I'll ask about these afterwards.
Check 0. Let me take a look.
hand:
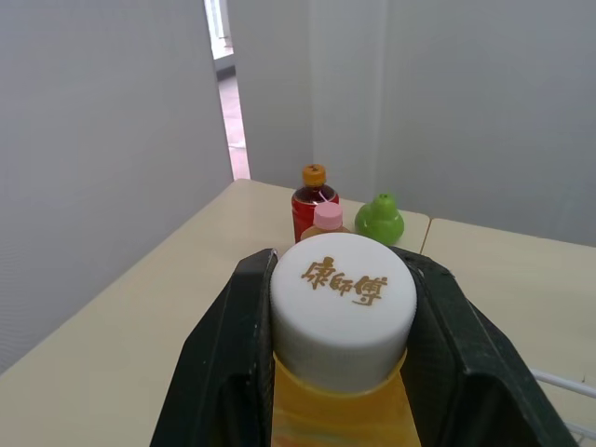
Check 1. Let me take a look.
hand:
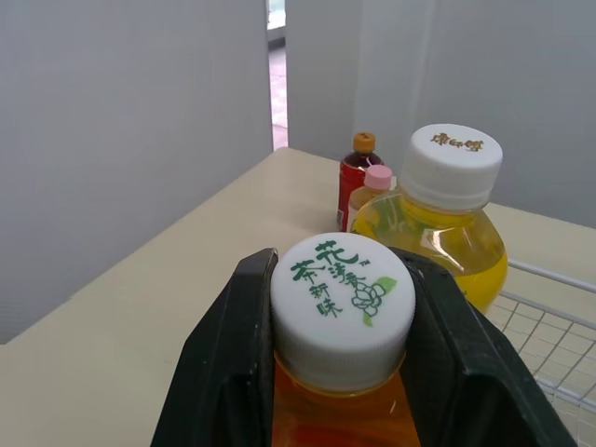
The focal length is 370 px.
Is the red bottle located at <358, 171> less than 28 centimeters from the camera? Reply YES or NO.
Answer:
NO
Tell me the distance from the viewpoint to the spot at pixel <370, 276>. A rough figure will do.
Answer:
8 centimeters
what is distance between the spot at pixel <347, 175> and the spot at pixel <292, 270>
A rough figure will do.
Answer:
43 centimeters
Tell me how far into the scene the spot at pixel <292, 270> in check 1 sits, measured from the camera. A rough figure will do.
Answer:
8 centimeters
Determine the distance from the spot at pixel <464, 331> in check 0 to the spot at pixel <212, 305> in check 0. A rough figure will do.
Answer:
5 centimeters
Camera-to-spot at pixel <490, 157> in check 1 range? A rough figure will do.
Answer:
9 centimeters
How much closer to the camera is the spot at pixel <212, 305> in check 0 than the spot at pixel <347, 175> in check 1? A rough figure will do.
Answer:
42 centimeters
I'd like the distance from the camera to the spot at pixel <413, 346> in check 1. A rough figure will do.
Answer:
7 centimeters
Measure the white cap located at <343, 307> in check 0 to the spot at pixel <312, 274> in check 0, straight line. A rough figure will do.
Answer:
1 centimeter
